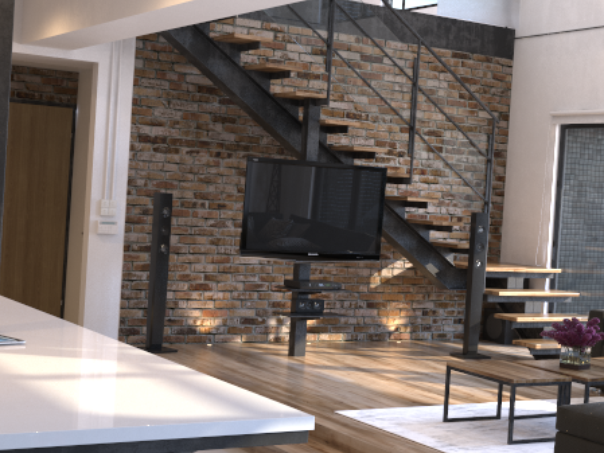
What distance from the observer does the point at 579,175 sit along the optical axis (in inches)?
407

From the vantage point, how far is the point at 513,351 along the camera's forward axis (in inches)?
407

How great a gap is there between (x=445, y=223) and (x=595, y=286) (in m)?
1.48

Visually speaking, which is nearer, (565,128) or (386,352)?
(386,352)

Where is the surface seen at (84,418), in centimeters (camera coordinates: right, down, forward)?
(-51, 46, 291)

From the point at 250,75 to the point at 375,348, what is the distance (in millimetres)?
2521

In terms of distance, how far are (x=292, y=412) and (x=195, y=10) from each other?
3.87 m

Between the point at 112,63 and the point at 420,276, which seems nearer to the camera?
the point at 112,63

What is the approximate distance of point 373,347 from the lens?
10.1 metres

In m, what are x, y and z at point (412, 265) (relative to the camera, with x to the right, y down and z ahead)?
(1.00, 0.35, 10.74)

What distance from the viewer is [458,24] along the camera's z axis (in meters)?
10.8

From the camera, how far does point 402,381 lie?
27.4 feet

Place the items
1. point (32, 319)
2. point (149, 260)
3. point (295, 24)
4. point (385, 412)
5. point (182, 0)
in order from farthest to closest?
point (149, 260)
point (295, 24)
point (385, 412)
point (182, 0)
point (32, 319)

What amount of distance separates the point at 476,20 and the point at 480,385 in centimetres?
395

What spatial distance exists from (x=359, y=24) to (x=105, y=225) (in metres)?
2.48

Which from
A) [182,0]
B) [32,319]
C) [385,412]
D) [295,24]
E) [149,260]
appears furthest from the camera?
[149,260]

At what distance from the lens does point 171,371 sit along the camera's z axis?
3695 mm

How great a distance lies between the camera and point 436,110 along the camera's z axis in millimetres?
9620

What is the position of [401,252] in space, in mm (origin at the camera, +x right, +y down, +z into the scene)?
(851, 219, 10181)

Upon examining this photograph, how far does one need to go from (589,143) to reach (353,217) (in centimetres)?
239

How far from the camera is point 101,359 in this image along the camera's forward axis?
388cm

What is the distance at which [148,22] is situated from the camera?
7.23 meters
